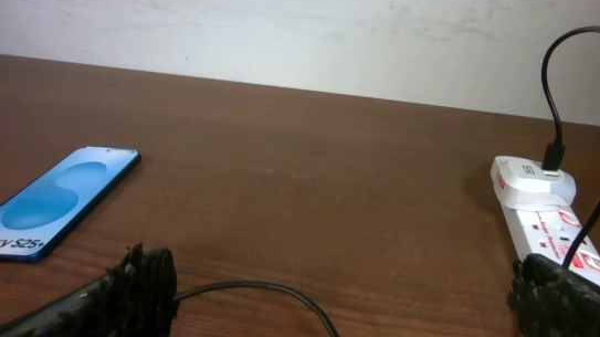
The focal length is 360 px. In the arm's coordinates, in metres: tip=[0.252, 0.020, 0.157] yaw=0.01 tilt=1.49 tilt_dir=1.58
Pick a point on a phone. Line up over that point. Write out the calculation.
Phone: pixel (50, 206)
Spot straight below the gripper: below the picture
Offset right in the picture ≈ -0.269 m
Offset up in the picture ≈ 0.188 m
Picture right, in the arm's axes = (cos(yaw), sin(yaw)) = (cos(0.01), sin(0.01)) = (1.000, 0.010)
Picture up, in the arm's axes = (-sin(yaw), cos(yaw)) = (-0.010, 1.000)
Move = offset right * picture right + offset up * picture up = -0.269 * (1.000, 0.010) + 0.188 * (-0.010, 1.000) = (-0.271, 0.185) m
New position = tip + move = (0.252, 0.020) + (-0.271, 0.185) = (-0.019, 0.205) m
Distance to move = sqrt((-0.271)^2 + 0.185^2) = 0.328 m
Lined up to begin with (within 0.02 m)? 0.328 >= 0.02, so no
